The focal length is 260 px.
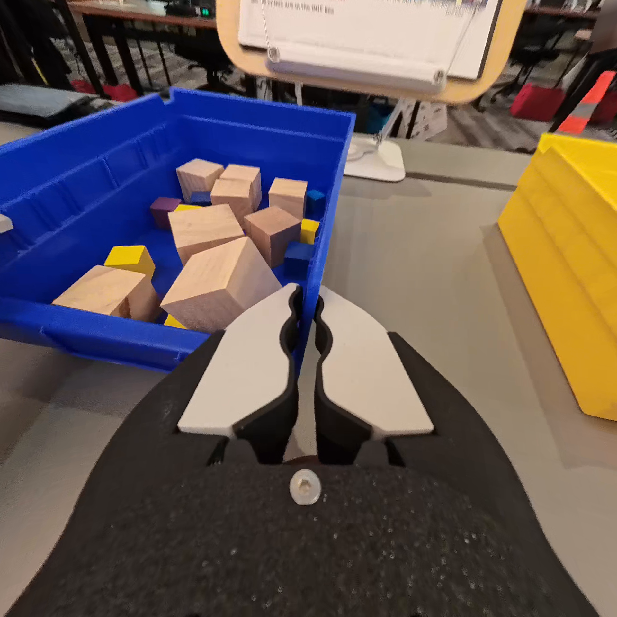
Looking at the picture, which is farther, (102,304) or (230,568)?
(102,304)

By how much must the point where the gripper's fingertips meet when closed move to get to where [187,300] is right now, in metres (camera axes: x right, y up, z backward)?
(-0.068, -0.005, -0.005)

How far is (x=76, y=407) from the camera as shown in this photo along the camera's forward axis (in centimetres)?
17.3

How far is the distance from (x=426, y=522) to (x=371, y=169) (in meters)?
0.473

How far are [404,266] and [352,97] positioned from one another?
158.7cm

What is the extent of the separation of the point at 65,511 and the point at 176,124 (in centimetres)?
35.5

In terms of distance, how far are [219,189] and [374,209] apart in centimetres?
20.5

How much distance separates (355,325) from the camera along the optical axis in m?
0.098

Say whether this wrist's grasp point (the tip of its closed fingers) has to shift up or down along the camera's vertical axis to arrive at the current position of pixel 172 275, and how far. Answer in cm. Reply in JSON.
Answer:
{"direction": "up", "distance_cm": 2.0}

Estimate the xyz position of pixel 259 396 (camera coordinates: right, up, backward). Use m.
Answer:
(-0.013, -0.024, -0.071)

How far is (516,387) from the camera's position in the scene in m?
0.206

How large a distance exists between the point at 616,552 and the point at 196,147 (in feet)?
1.613

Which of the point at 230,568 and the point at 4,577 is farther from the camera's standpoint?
the point at 4,577

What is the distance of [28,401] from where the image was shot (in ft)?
0.567

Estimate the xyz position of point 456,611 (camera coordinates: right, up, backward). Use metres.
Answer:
(0.021, -0.043, -0.037)

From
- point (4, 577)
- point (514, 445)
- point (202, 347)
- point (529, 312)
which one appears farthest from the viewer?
point (529, 312)

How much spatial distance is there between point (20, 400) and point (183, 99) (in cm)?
32.1

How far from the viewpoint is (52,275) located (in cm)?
19.0

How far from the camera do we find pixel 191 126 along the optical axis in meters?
0.305

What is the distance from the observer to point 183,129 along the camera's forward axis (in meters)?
0.305

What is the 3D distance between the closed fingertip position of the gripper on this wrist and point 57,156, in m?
0.209

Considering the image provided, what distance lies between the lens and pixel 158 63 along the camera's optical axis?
340.4cm

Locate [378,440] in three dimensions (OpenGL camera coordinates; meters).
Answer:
(0.017, -0.032, -0.062)

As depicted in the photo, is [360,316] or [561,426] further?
[561,426]

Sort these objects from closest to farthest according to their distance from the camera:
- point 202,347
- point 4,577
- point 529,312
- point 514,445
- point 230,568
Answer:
point 230,568 < point 202,347 < point 4,577 < point 514,445 < point 529,312

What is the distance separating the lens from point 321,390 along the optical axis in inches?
2.86

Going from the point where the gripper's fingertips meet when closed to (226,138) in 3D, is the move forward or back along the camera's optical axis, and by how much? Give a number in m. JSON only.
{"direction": "forward", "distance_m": 0.169}
